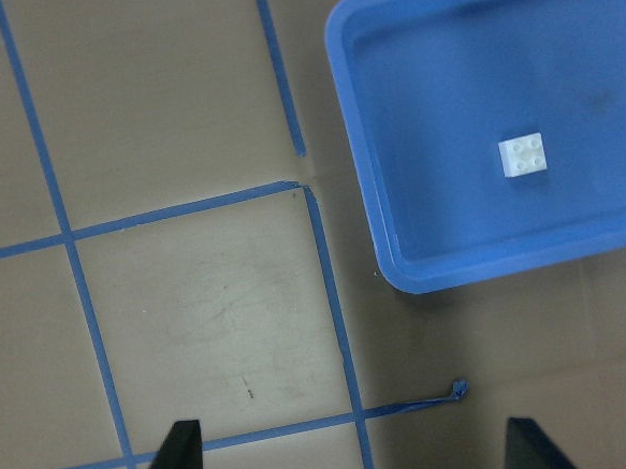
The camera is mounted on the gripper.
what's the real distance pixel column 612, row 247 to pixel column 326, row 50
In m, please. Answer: It comes to 0.317 m.
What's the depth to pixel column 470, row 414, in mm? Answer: The camera is 500 mm from pixel column 470, row 414.
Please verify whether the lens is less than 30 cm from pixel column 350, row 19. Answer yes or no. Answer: no
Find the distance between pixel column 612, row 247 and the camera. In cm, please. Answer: It's about 44.8 cm away.
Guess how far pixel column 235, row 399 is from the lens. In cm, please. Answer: It's roughly 50.7 cm from the lens.
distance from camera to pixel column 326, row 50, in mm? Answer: Approximately 469 mm.
